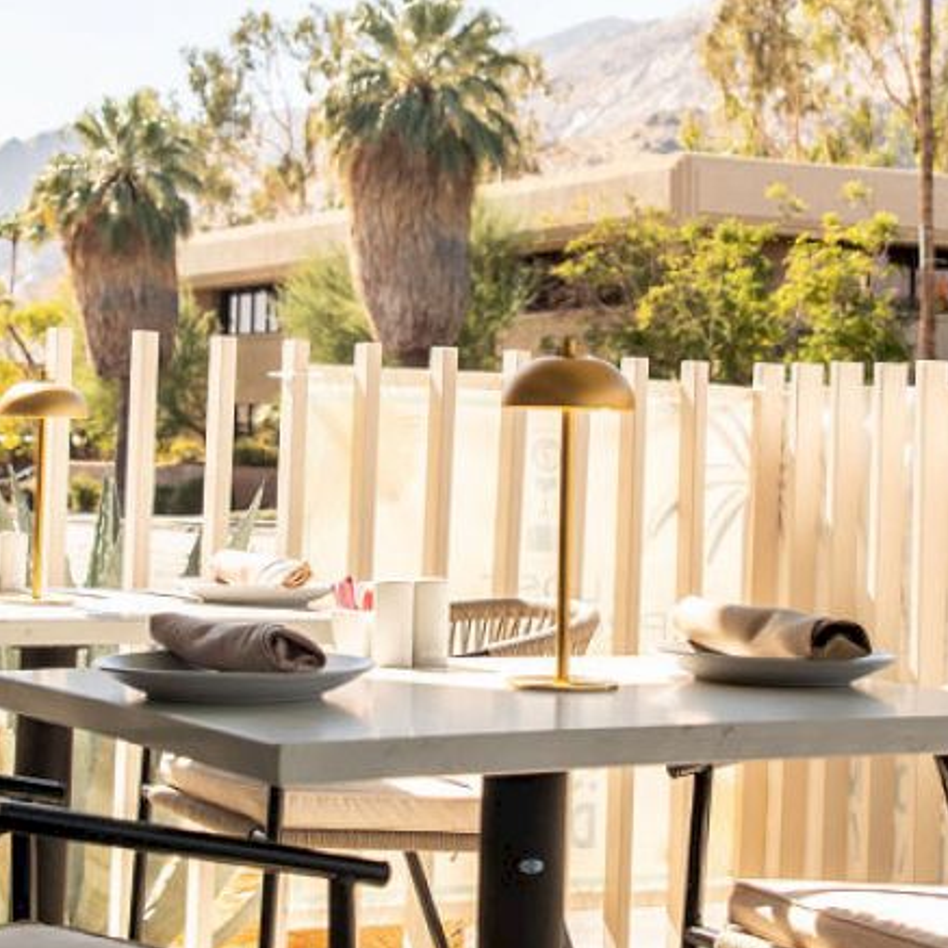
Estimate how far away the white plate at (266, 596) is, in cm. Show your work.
Edge pixels: (180, 595), (332, 594)
Real size ~ 25.1 cm
Size in the image = sqrt((332 - 180)**2 + (595 - 594)**2) = 152 px
Focal length ~ 2340 px
Depth = focal length * real size / size in the image = 2340 * 25.1 / 152 = 386.4 cm
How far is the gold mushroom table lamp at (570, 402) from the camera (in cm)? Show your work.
Edge pixels: (568, 353), (568, 693)
Real size ~ 40.0 cm
Size in the image = 693 - 353 = 340 px
Depth = focal length * real size / size in the image = 2340 * 40.0 / 340 = 275.3 cm
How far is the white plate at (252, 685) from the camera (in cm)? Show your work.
Edge pixels: (96, 666), (365, 674)
Real size ~ 30.0 cm
Size in the image = sqrt((365 - 96)**2 + (674 - 666)**2) = 269 px
Depth = focal length * real size / size in the image = 2340 * 30.0 / 269 = 261.0 cm
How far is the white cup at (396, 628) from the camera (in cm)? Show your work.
Edge pixels: (394, 577), (392, 668)
Real size ~ 11.9 cm
Size in the image = sqrt((394 - 392)**2 + (668 - 577)**2) = 91 px
Depth = focal length * real size / size in the image = 2340 * 11.9 / 91 = 306.0 cm
